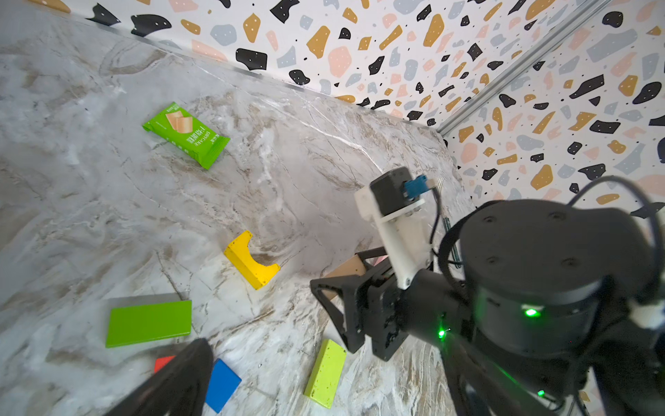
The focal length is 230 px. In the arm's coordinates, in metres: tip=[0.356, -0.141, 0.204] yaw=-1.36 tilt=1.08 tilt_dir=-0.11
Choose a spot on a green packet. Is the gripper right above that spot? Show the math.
Green packet: at (174, 124)
Where the gripper would land: (228, 361)
Error right in the image ≈ -0.115 m
Error up in the image ≈ 0.239 m
Image right, in the arm's axes = (cos(yaw), sin(yaw)) = (cos(-1.36), sin(-1.36)) = (0.209, -0.978)
Image up, in the arm's axes = (-sin(yaw), cos(yaw)) = (0.978, 0.209)
Move = error right × image right + error up × image up = -0.115 × (0.209, -0.978) + 0.239 × (0.978, 0.209) = (0.210, 0.162) m
Target = tip + move = (0.356, -0.141) + (0.210, 0.162) = (0.566, 0.021) m
Distance to move = √(0.210² + 0.162²) = 0.265 m
Lined up (within 0.02 m)? 0.265 ≥ 0.02, so no
